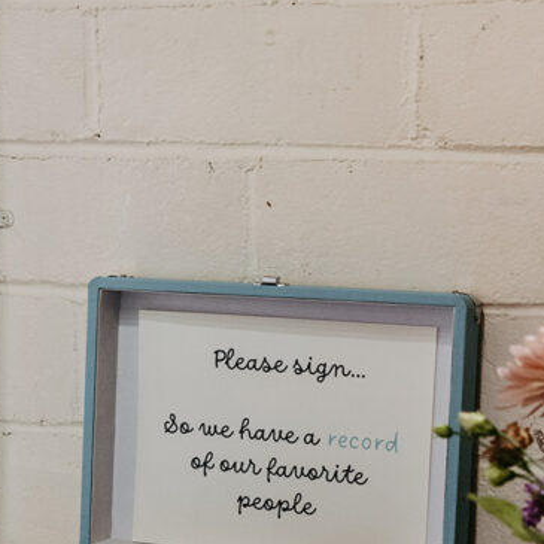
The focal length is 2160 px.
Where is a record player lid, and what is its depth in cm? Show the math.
Position in the image: (274, 424)
Opposite edges: (85, 424), (473, 404)
Span in the image = √((473 − 85)² + (424 − 404)²) = 389 px
True span ≈ 35.9 cm
Depth = focal length × true span ÷ span in the image = 2160 × 35.9 ÷ 389 = 199.3 cm
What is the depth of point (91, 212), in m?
2.071
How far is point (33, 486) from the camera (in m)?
2.134
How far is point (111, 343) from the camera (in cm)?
204.0
